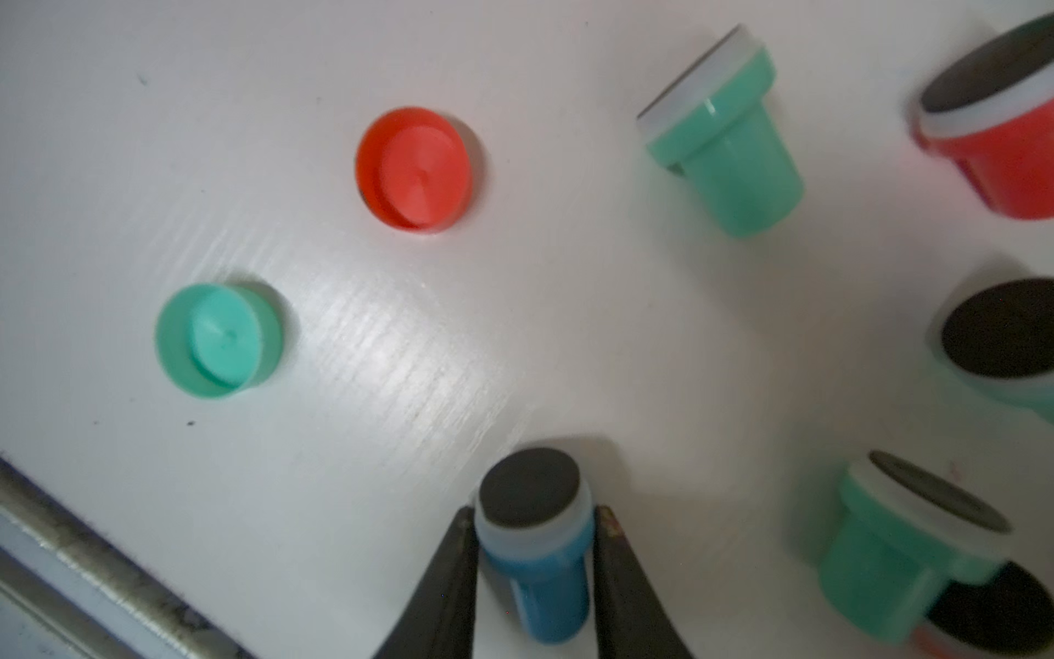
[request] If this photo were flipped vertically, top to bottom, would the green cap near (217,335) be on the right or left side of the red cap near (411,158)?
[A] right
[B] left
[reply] B
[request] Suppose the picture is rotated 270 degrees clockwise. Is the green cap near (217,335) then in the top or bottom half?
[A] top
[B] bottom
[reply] B
